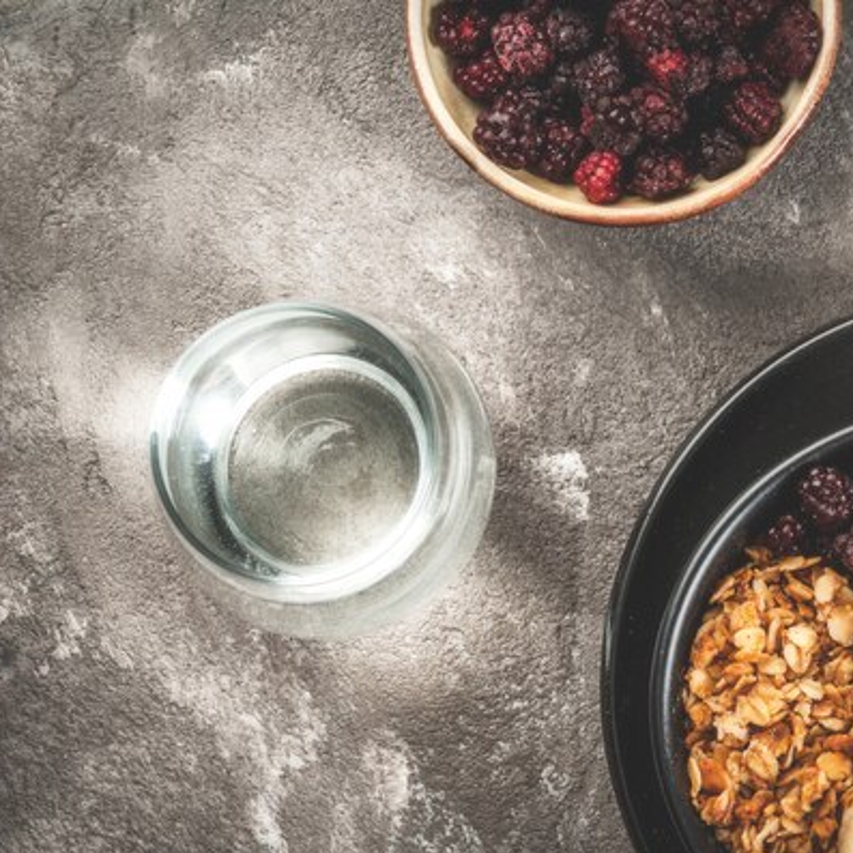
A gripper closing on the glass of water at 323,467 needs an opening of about 2.9 in.
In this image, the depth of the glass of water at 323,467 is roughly 13.2 in.
